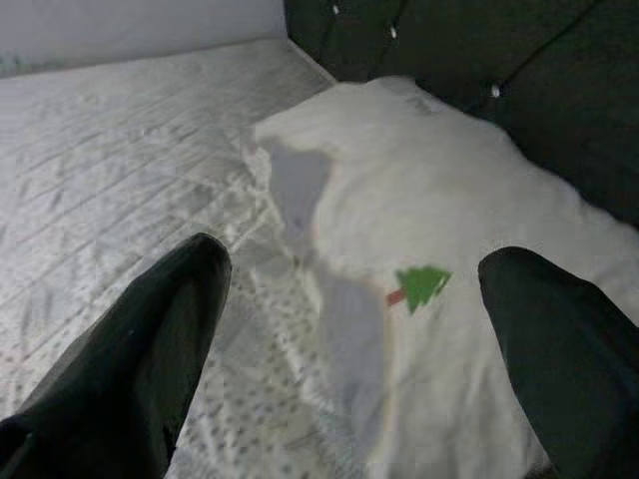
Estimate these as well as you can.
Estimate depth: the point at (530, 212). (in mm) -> 388 mm
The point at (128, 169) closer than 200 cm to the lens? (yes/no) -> yes
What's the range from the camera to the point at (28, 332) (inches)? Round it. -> 19 in
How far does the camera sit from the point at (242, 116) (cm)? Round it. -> 92 cm
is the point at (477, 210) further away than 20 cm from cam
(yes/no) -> yes
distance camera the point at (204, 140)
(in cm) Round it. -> 85 cm
